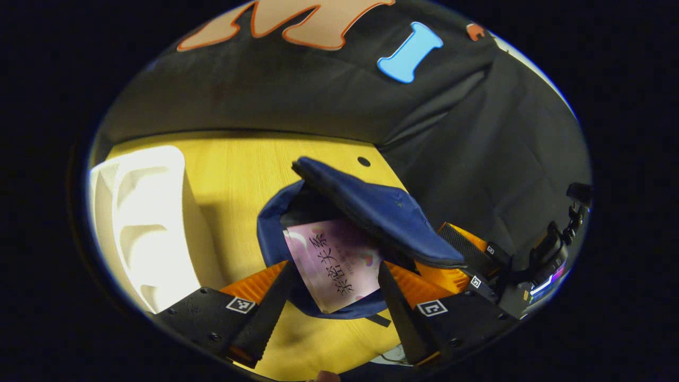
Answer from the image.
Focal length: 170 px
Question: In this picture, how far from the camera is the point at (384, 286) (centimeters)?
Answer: Maybe 11.6 centimeters.

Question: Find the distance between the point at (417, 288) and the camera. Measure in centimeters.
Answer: Maybe 8.9 centimeters.

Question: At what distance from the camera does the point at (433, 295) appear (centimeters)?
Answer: Approximately 7.6 centimeters.

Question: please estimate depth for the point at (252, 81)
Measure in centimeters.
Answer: Around 25.2 centimeters.

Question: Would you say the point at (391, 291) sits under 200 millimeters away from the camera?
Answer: yes

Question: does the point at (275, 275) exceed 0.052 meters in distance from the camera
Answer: yes

